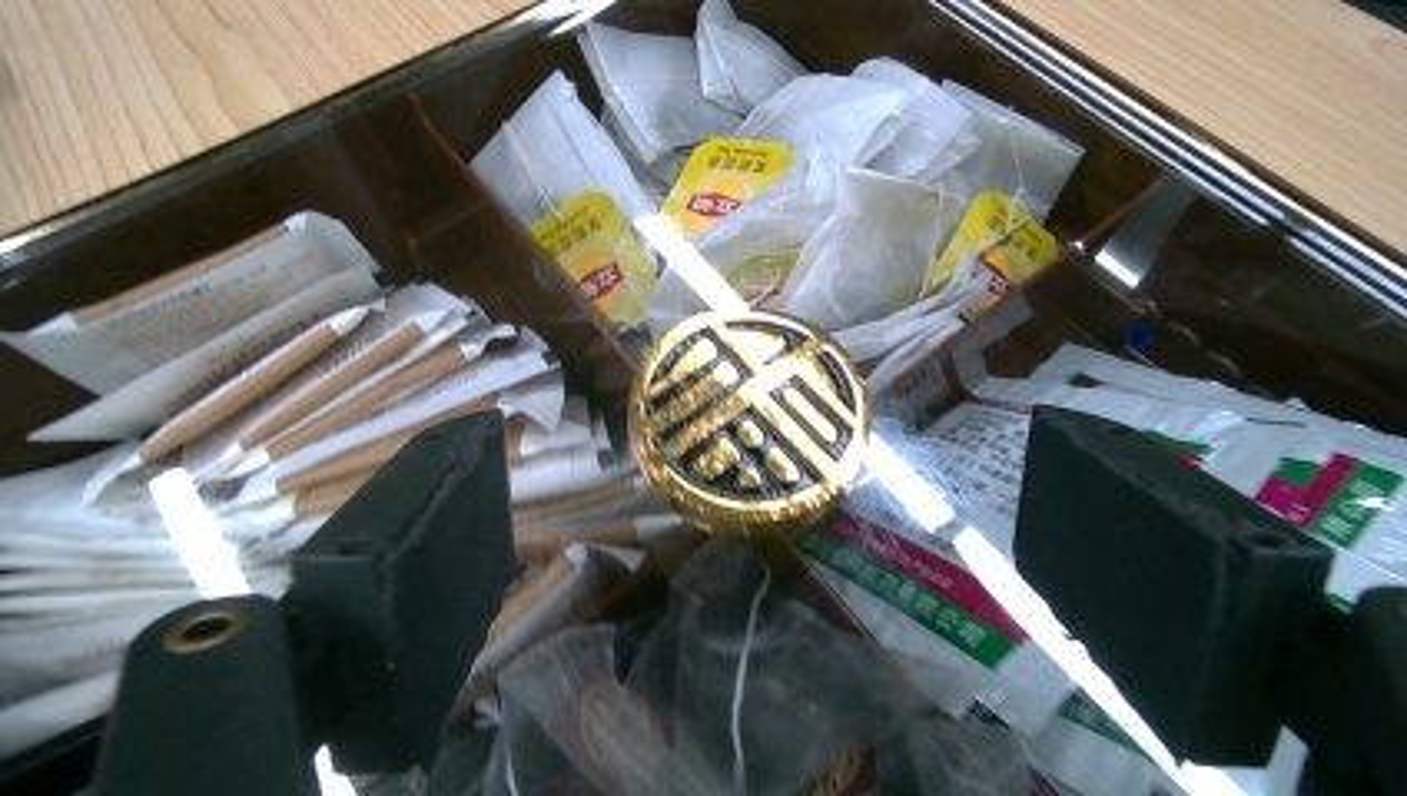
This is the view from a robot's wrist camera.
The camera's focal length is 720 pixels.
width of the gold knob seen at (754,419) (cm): 3.1
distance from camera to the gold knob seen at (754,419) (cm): 9.5
